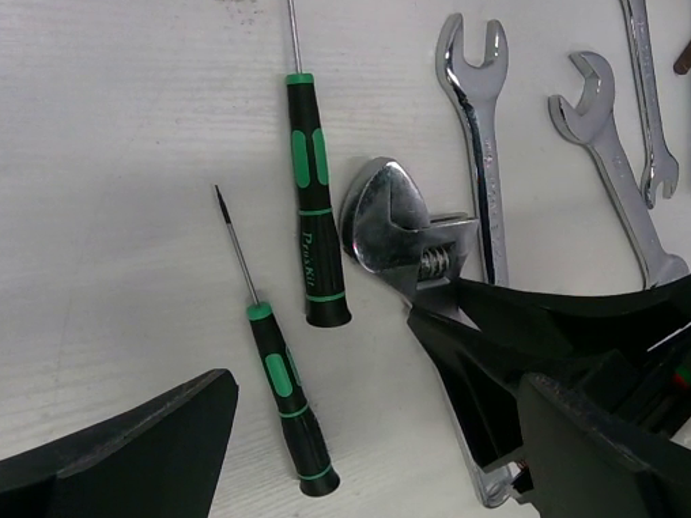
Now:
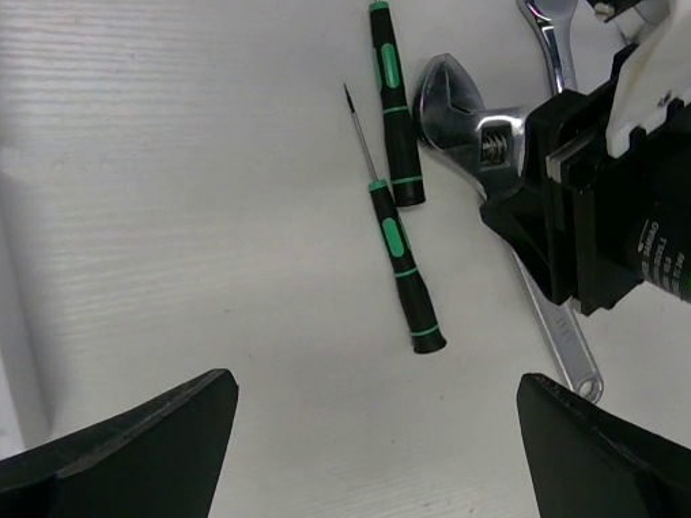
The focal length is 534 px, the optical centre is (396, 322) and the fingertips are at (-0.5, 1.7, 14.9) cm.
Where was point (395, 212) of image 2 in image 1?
[282, 346]
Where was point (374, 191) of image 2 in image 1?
[255, 321]
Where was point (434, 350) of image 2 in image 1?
[327, 492]
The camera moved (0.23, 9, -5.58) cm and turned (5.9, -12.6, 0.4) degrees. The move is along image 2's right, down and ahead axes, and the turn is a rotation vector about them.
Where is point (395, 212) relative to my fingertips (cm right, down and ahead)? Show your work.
Match in image 1: (282, 346)
Lens distortion: small
With the camera's turn undone = (282, 346) rotated by (-5.9, 12.6, -0.4) degrees = (401, 401)
Parallax in y = 401 − 212 = 189 px
Pixels from centre = 401 − 322 = 79 px
Depth = (focal length × move down − pixels from centre × move ahead) / parallax = (534 × 9 − 79 × (-5.58)) / 189 = (4806 − (-440.82)) / 189 = 5246.82 / 189 = 27.8 cm
Right of the camera = (x − centre x) × depth / focal length = (395 − 396) × 27.8 / 534 = -0.1 cm
Down from the camera = (y − centre y) × depth / focal length = (212 − 322) × 27.8 / 534 = -5.7 cm
Offset = (right, down, depth) − fingertips = (-0.1, -5.7, 27.8) − (-0.5, 1.7, 14.9) = (0.4, -7.4, 12.9) cm
Between the fingers? no
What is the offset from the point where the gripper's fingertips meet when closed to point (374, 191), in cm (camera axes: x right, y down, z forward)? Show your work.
Match in image 1: (255, 321)
Lens distortion: small
With the camera's turn undone = (255, 321) rotated by (-5.9, 12.6, -0.4) degrees = (375, 376)
Parallax in y = 376 − 191 = 185 px
Pixels from centre = 376 − 322 = 54 px
Depth = (focal length × move down − pixels from centre × move ahead) / parallax = (534 × 9 − 54 × (-5.58)) / 185 = (4806 − (-301.32)) / 185 = 5107.32 / 185 = 27.6 cm
Right of the camera = (x − centre x) × depth / focal length = (374 − 396) × 27.6 / 534 = -1.1 cm
Down from the camera = (y − centre y) × depth / focal length = (191 − 322) × 27.6 / 534 = -6.8 cm
Offset = (right, down, depth) − fingertips = (-1.1, -6.8, 27.6) − (-0.5, 1.7, 14.9) = (-0.6, -8.5, 12.7) cm
Between the fingers? no
